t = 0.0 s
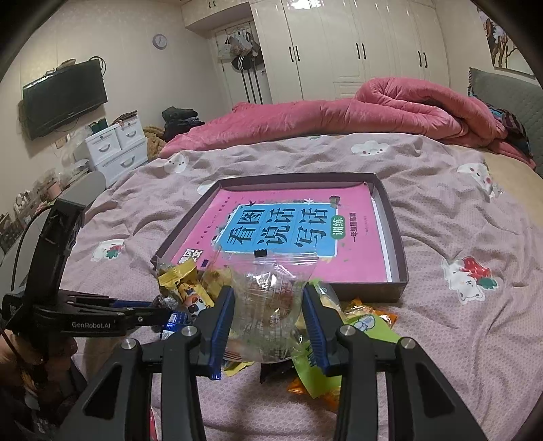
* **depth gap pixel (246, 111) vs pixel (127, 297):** 72.2 cm.
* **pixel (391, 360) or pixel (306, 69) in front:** Pixel (391, 360).
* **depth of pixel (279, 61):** 186.3 cm.
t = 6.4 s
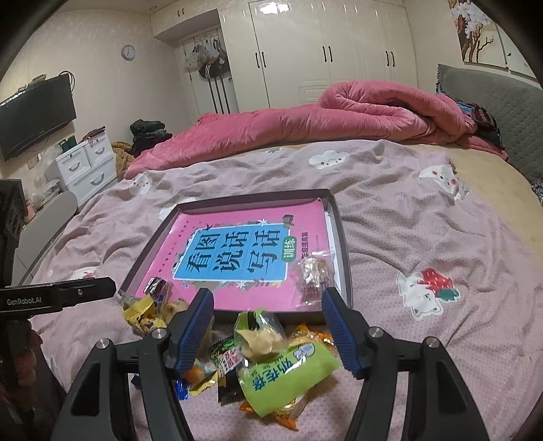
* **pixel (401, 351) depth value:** 6.4 cm.
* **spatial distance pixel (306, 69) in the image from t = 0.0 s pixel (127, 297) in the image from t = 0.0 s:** 273.7 cm.
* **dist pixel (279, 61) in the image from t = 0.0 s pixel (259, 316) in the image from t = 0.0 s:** 280.7 cm.
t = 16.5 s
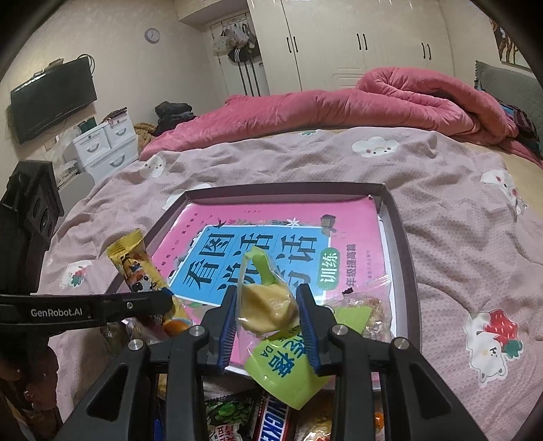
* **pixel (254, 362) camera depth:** 9.0 cm.
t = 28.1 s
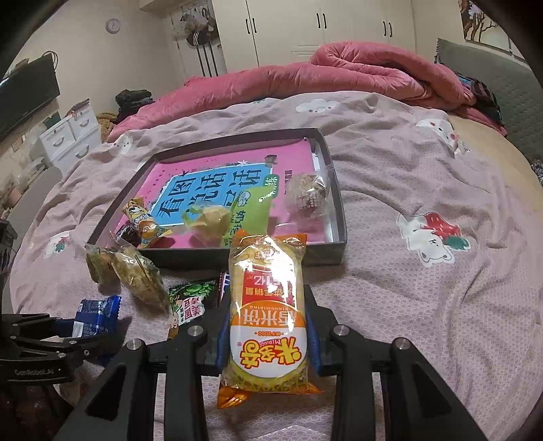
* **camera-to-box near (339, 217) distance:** 16.8 cm.
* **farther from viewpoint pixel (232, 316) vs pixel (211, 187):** Pixel (211, 187).
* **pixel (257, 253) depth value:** 11.2 cm.
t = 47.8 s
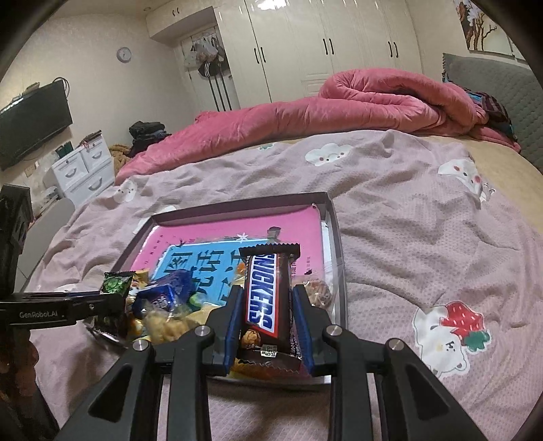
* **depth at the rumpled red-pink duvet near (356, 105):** 54.3 cm.
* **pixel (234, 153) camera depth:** 48.5 cm.
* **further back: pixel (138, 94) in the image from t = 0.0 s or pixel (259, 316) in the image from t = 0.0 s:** Pixel (138, 94) in the image from t = 0.0 s.
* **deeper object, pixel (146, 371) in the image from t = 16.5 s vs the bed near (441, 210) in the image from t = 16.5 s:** The bed near (441, 210) in the image from t = 16.5 s.
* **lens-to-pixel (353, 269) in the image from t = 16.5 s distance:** 18.4 cm.
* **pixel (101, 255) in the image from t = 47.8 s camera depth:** 30.5 cm.
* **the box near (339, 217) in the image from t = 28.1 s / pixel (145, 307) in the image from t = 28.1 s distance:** 19.8 cm.
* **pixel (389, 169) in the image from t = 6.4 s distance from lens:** 39.0 cm.
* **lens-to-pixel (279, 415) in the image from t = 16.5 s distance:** 10.0 cm.
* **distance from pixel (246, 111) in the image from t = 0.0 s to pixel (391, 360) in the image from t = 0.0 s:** 115.7 cm.
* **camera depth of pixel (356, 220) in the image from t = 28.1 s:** 19.5 cm.
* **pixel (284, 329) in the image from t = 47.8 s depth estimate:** 10.4 cm.
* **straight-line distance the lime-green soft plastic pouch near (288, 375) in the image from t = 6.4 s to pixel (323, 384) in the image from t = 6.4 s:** 4.3 cm.
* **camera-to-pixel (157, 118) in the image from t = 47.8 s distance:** 209.6 cm.
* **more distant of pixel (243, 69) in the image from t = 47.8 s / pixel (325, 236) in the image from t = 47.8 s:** Pixel (243, 69) in the image from t = 47.8 s.
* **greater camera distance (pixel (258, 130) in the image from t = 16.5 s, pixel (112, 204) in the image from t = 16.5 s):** Pixel (258, 130) in the image from t = 16.5 s.
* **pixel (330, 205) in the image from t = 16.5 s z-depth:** 25.9 cm.
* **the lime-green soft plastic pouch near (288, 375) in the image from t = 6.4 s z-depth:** 13.4 cm.
